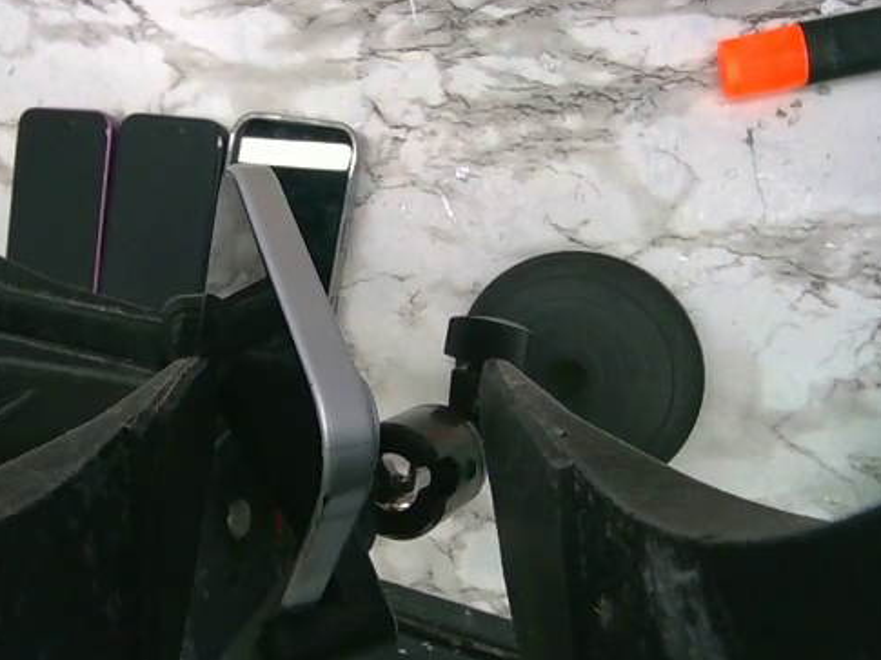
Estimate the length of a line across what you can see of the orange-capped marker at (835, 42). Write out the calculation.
Physical span ≈ 2.6 cm
Opposite edges: (830, 16), (843, 75)
Span in pixels = √((843 − 830)² + (75 − 16)²) = 60 px
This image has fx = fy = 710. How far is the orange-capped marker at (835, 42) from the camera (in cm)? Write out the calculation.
Depth = focal length × physical span / span in pixels = 710 × 2.6 / 60 = 30.8 cm
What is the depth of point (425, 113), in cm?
36.8
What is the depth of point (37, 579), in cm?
6.6
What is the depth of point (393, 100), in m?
0.374
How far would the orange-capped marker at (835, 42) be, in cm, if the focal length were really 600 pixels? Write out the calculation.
Depth = focal length × physical span / span in pixels = 600 × 2.6 / 60 = 26.0 cm
